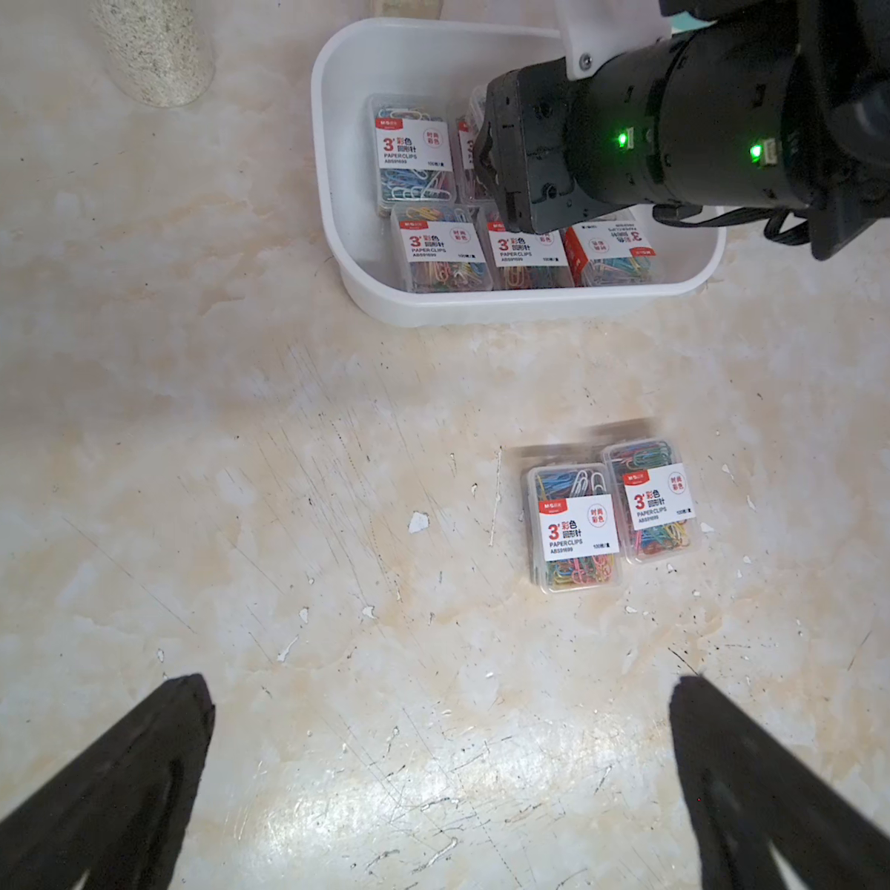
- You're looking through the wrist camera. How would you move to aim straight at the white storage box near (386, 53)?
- The move is 2.3 centimetres to the left and 14.1 centimetres up.
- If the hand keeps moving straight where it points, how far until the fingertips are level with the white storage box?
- The white storage box: 29.3 centimetres.
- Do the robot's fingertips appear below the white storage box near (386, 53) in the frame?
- Yes.
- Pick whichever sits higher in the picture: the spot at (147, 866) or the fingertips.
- In the picture, the fingertips appear higher than the spot at (147, 866).
